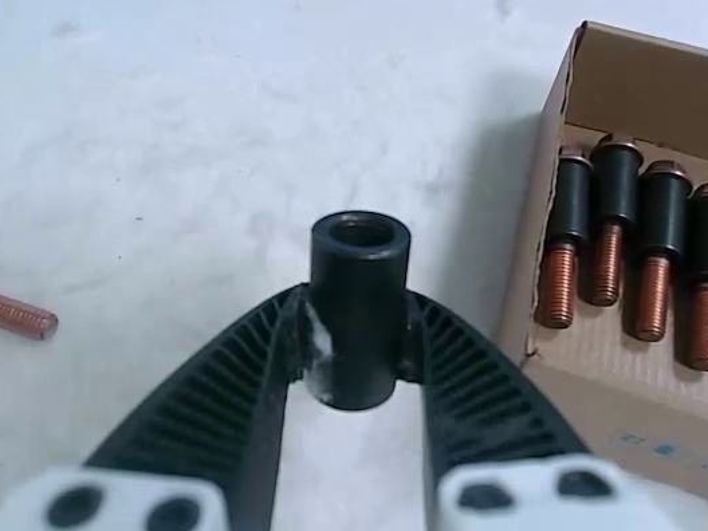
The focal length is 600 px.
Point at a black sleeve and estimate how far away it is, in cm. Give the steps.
Position in the image: (360, 306)
Endpoints: (295, 311), (419, 311)
Size in pixels = 419 - 295 = 124 px
Real size ≈ 2.6 cm
Distance from the camera = focal length · real size / size in pixels = 600 · 2.6 / 124 = 12.6 cm
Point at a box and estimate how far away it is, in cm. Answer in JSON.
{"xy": [691, 91], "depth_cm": 23.9}
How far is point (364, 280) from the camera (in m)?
0.117
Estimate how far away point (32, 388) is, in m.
0.189
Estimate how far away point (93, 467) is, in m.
0.079
